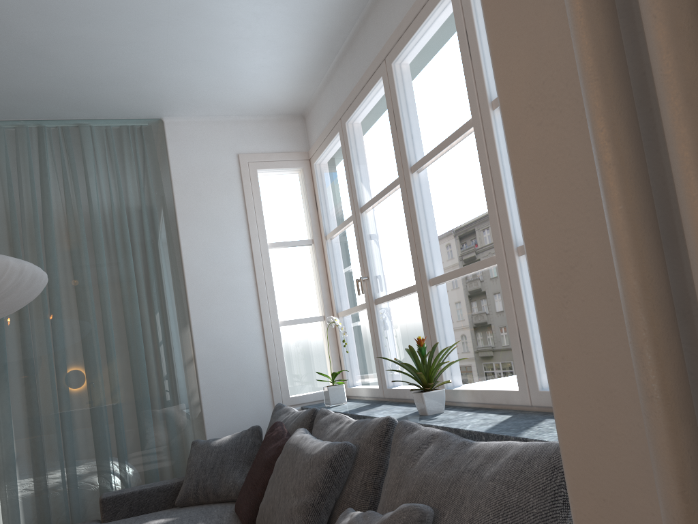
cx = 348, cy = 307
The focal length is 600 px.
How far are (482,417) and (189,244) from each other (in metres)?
2.40

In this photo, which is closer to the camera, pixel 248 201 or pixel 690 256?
pixel 690 256

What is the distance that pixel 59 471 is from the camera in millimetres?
3469

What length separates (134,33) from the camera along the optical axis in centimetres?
292

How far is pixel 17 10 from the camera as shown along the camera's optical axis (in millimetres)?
2612

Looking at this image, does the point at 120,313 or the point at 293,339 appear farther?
the point at 293,339

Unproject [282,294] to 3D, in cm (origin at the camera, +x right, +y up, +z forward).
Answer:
(-347, 68, 3149)

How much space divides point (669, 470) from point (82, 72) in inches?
139

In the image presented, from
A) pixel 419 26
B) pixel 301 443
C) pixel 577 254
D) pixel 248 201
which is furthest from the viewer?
pixel 248 201

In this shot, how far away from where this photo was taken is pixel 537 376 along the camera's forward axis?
6.82 feet

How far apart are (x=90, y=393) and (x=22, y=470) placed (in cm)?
54

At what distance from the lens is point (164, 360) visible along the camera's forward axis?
3.73 meters

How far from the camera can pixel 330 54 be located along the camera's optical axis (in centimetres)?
341

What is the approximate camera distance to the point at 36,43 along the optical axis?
2.87 metres

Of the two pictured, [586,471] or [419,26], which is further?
[419,26]

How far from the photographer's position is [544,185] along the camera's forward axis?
0.49m

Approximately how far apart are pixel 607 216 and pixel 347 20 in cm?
305

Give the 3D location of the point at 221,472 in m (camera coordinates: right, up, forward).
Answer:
(-0.67, -0.87, 3.18)

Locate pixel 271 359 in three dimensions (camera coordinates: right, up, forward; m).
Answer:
(-0.50, -0.34, 3.93)

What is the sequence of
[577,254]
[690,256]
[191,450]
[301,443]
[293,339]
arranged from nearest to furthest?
[690,256]
[577,254]
[301,443]
[191,450]
[293,339]

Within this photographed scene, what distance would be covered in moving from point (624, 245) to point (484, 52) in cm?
1844

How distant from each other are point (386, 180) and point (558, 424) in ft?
88.0

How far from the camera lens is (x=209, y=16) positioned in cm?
287
